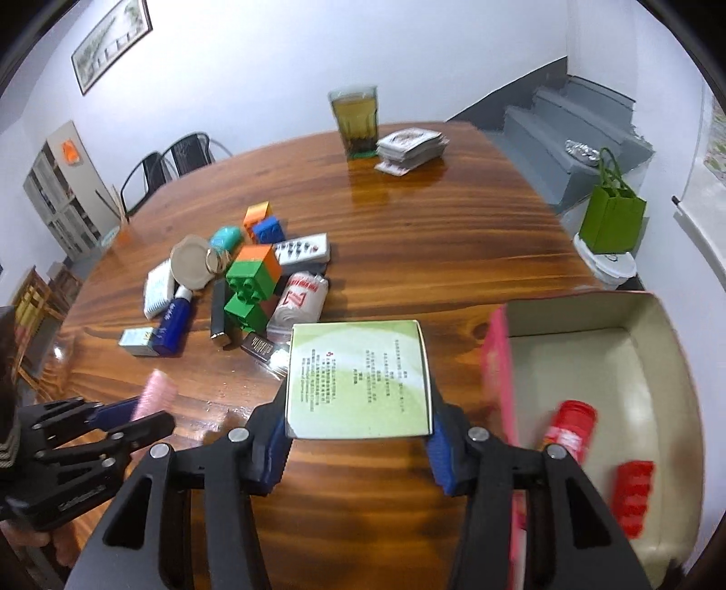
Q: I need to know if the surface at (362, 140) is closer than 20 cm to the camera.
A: No
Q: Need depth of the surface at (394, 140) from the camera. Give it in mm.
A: 390
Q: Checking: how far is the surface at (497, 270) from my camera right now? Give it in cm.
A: 25.2
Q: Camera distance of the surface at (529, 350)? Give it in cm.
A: 19.3
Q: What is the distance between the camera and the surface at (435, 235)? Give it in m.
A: 0.296
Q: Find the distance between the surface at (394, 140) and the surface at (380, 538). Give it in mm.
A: 496
